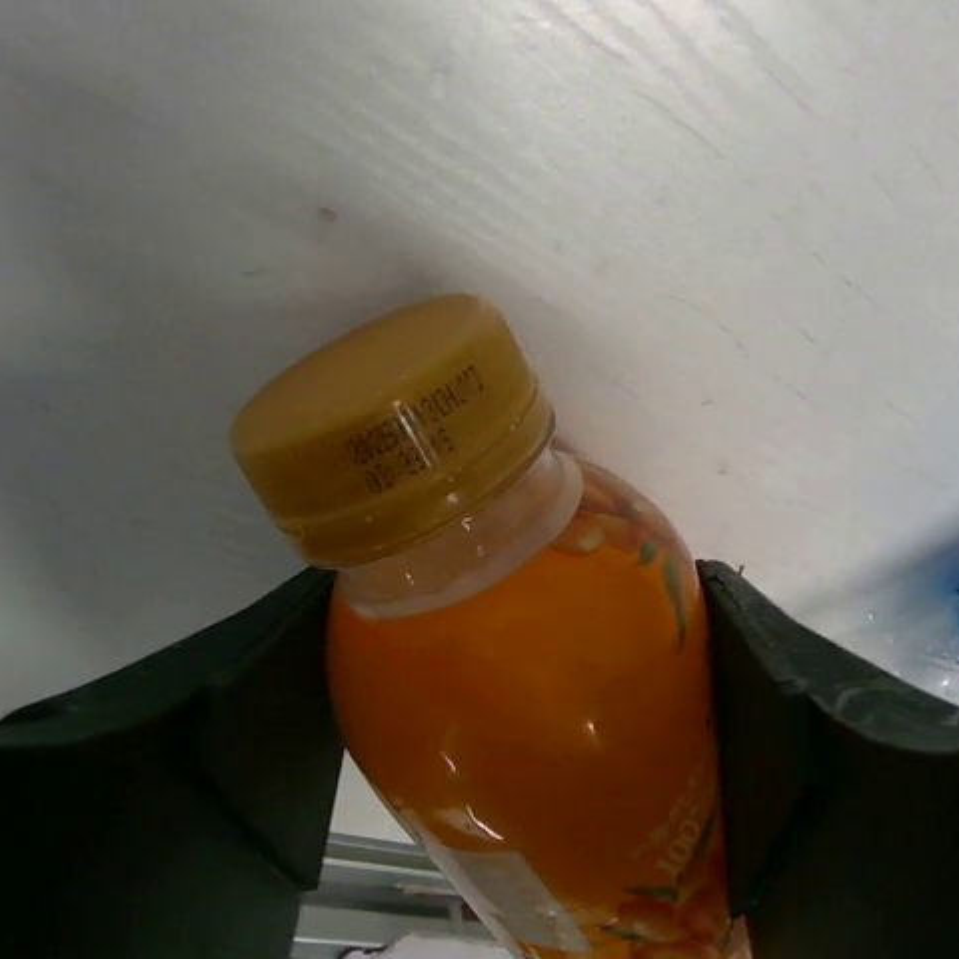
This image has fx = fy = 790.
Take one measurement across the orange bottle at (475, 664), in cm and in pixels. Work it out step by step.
True span ~ 5.5 cm
Edge pixels: (338, 717), (695, 581)
Apparent span = sqrt((695 - 338)**2 + (717 - 581)**2) = 382 px
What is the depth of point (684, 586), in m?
0.12
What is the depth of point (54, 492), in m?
0.13
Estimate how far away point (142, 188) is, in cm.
10.7
